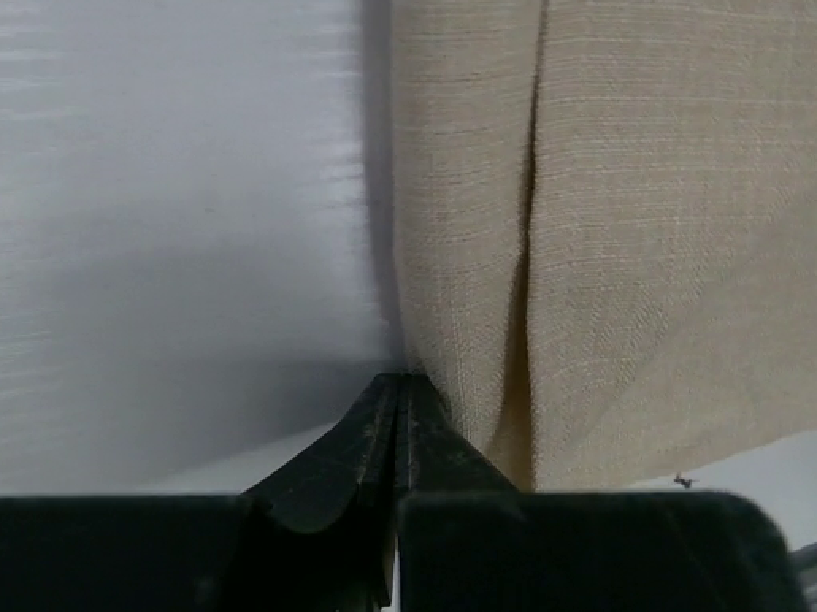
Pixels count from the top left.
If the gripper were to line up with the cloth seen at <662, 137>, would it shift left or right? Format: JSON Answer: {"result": "right"}
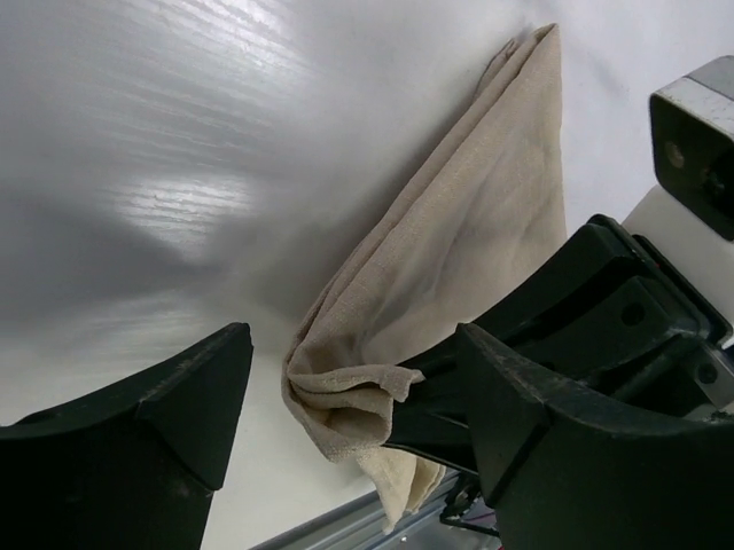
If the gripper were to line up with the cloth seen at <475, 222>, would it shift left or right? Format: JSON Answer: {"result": "right"}
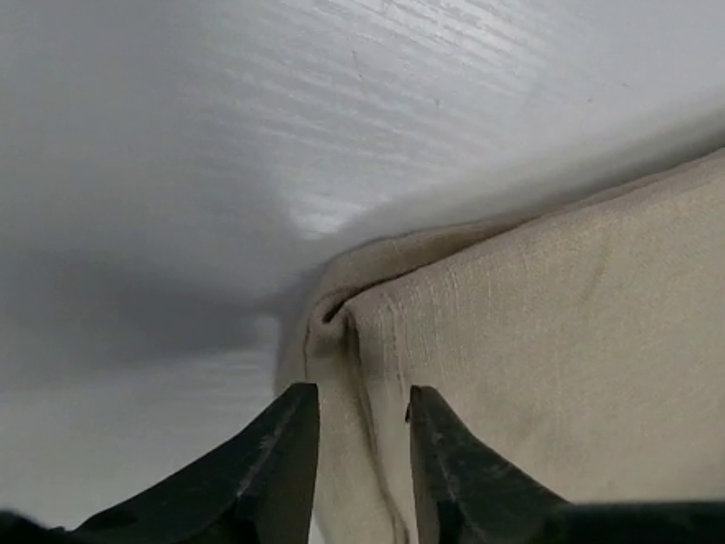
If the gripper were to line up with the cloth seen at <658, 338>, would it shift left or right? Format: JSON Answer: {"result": "right"}
